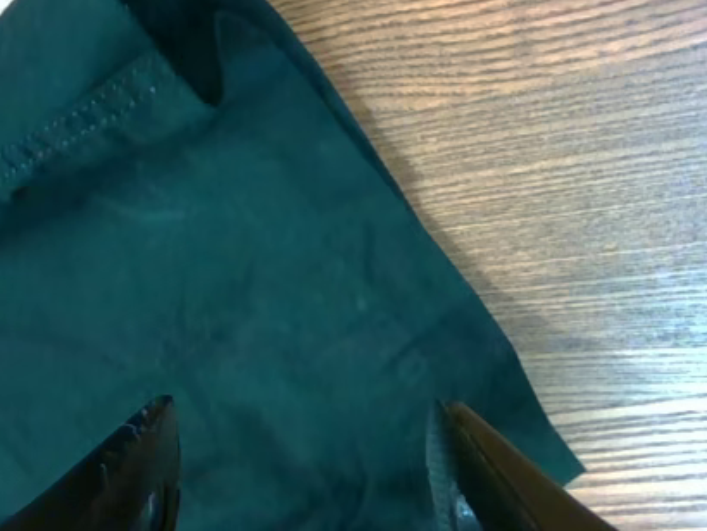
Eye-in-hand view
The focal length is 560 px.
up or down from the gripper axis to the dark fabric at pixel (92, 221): down
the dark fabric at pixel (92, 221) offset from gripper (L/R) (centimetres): 8.9 to the left
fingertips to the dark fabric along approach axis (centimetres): 12.8
